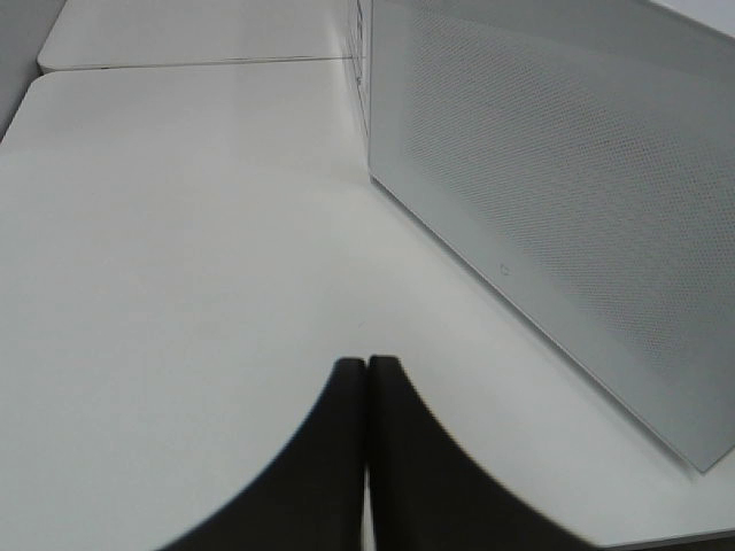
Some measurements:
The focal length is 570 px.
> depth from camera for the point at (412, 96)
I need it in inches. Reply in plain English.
The distance between the lens and the point at (412, 96) is 17.2 in.
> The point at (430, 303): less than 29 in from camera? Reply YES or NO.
YES
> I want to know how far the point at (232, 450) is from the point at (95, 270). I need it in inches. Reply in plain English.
The vector from the point at (232, 450) to the point at (95, 270) has a length of 8.1 in.
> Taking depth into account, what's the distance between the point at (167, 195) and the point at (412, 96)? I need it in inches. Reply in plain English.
The real-world distance between the point at (167, 195) and the point at (412, 96) is approximately 9.9 in.
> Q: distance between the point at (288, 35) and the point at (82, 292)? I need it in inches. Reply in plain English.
The 3D distance between the point at (288, 35) and the point at (82, 292) comes to 17.7 in.
